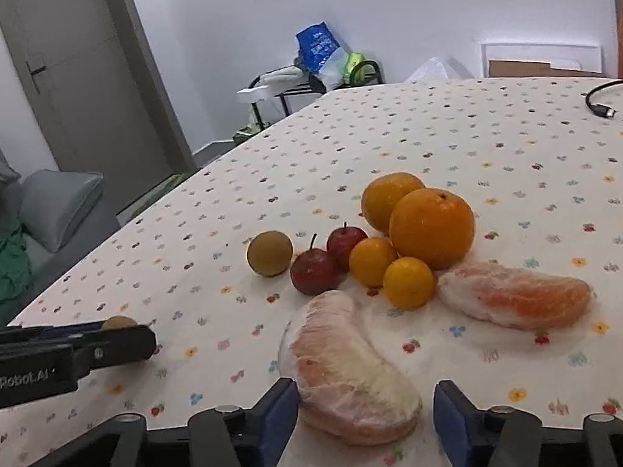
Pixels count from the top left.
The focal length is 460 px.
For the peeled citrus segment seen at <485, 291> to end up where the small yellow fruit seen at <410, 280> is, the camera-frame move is 30 millimetres left, 5 millimetres up and 21 millimetres forward.
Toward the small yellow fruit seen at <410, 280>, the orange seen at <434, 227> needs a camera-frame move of 13 millimetres left, 25 millimetres down and 10 millimetres back.
